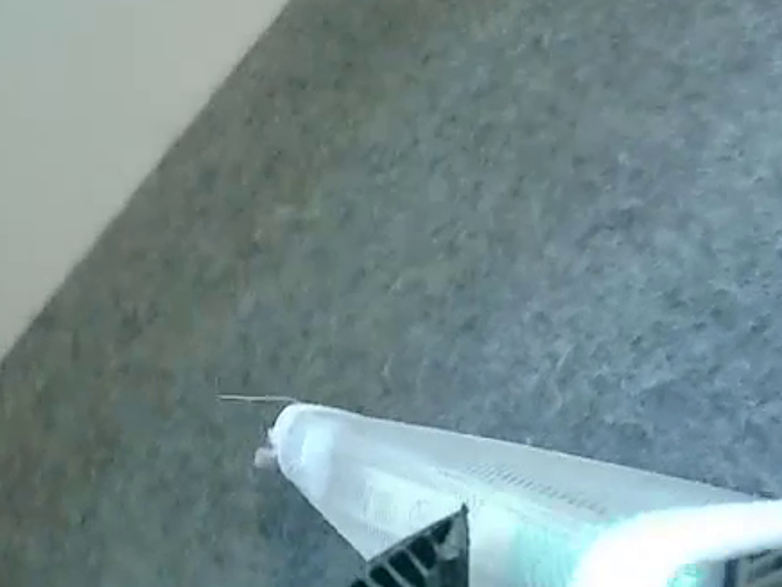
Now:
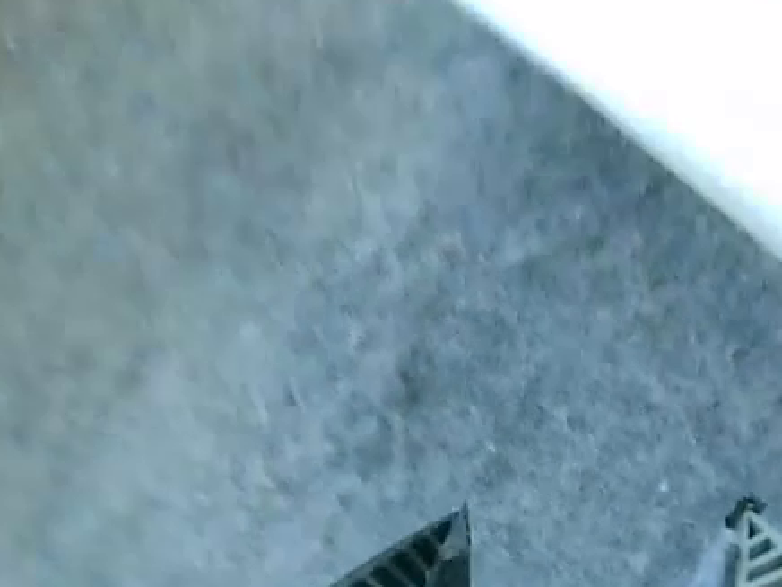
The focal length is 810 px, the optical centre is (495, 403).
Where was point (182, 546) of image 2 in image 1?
out of view
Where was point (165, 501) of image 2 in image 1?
hidden
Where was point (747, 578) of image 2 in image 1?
on the gripper
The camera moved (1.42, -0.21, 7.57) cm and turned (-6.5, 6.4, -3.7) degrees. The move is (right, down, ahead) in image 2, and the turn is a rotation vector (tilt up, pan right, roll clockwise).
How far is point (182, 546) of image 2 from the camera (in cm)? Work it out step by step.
Same point in image 1: out of view, so can't triangulate
Depth ≈ 25.8 cm
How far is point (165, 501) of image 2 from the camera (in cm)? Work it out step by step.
Same point in image 1: hidden, so can't triangulate
Depth ≈ 26.3 cm
